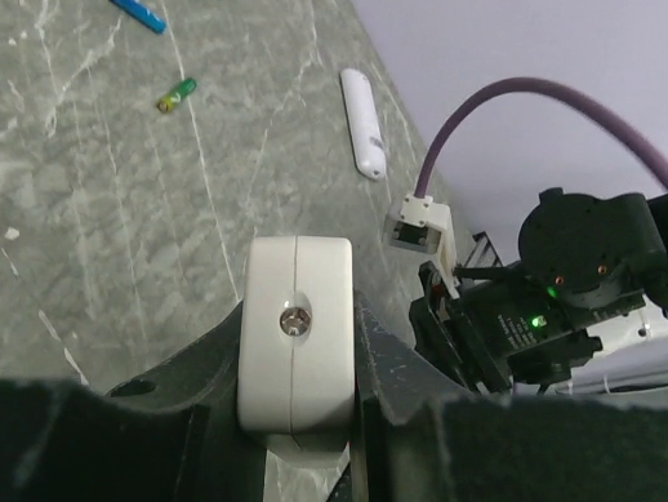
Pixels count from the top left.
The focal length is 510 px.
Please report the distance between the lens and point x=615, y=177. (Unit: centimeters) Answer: In this image, the depth of point x=615, y=177 is roughly 69.1 centimeters.
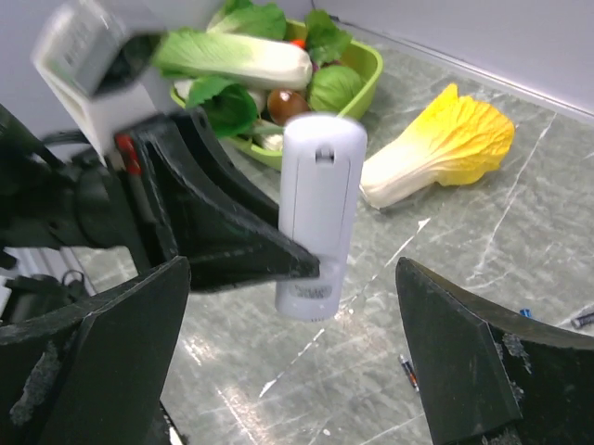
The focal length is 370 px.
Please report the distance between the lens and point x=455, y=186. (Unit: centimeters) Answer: In this image, the depth of point x=455, y=186 is roughly 53.6 centimeters.
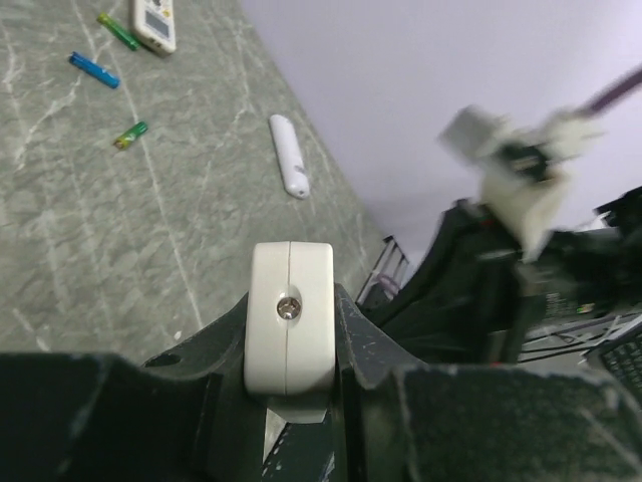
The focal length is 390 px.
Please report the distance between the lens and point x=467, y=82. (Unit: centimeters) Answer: In this image, the depth of point x=467, y=82 is roughly 66.9 centimeters.
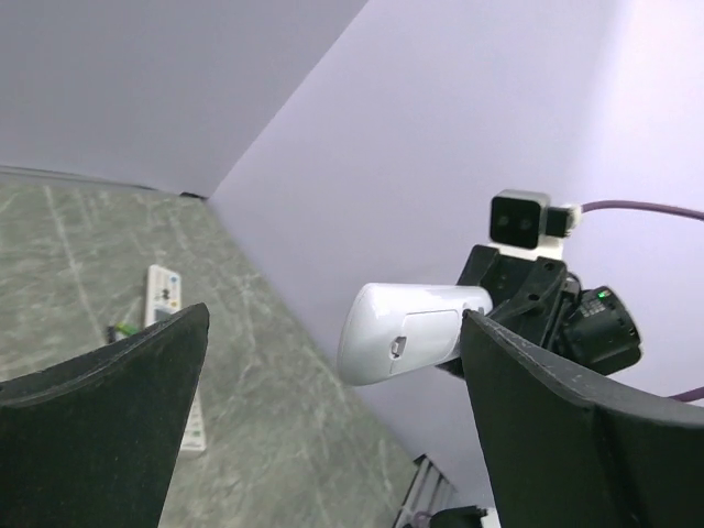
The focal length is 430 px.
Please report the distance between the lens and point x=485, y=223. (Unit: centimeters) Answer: In this image, the depth of point x=485, y=223 is roughly 76.6 centimeters.
